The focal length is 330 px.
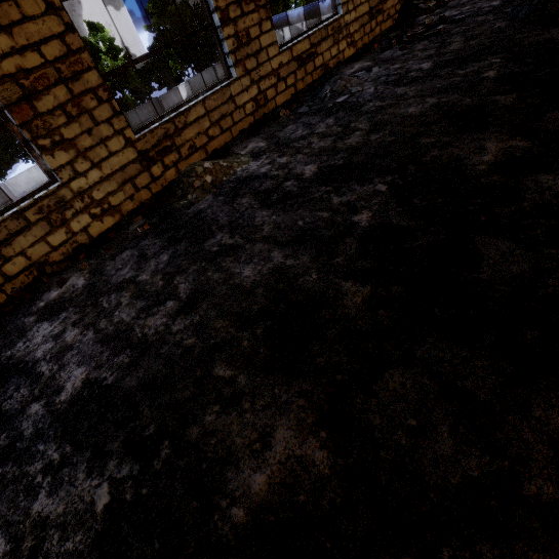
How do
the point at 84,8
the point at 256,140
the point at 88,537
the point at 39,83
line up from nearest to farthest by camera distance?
the point at 88,537
the point at 39,83
the point at 256,140
the point at 84,8

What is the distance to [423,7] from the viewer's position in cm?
1145

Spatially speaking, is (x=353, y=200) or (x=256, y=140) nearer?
(x=353, y=200)

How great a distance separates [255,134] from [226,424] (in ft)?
22.2

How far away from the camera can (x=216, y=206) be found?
5.54m

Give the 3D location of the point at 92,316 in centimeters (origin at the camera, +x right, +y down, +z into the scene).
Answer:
(-249, 50, 421)

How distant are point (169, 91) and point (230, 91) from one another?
65.3 ft

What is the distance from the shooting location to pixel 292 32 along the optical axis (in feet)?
102

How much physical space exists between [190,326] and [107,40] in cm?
2690

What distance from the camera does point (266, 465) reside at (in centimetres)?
228

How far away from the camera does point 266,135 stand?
7.41m

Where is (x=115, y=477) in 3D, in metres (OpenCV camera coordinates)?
(-1.32, 1.59, 2.49)

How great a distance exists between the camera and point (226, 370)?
9.77 ft

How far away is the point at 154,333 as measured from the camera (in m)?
3.63

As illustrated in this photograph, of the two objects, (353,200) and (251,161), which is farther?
(251,161)

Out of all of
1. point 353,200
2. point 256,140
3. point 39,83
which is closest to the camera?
point 353,200

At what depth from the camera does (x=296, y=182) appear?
5.35 meters

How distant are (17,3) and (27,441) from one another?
5775 millimetres

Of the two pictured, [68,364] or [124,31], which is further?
[124,31]

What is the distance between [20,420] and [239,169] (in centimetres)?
516

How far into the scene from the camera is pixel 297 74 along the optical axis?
8.97 m

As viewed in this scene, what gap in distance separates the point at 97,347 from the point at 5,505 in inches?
63.4

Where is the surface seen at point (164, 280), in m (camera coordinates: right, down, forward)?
(-1.57, 0.02, 4.36)
